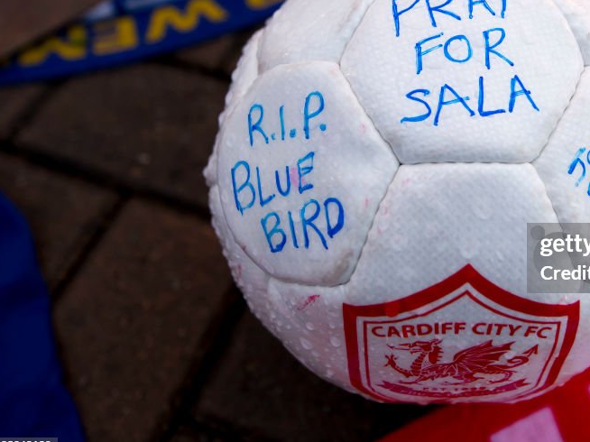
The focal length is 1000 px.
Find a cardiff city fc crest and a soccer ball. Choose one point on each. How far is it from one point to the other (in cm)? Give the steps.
Cardiff city fc crest: pixel (458, 343), depth ~ 43.1 cm
Soccer ball: pixel (441, 166), depth ~ 41.6 cm
Difference across the image ~ 7.7 cm
Depth difference = 43.1 - 41.6 = 1.5 cm
Straight-line distance = sqrt(difference across the image**2 + depth difference**2) = sqrt(7.7**2 + 1.5**2) = 7.8 cm
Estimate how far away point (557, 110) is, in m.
0.428
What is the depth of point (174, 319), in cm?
59.3
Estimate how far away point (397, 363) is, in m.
0.443
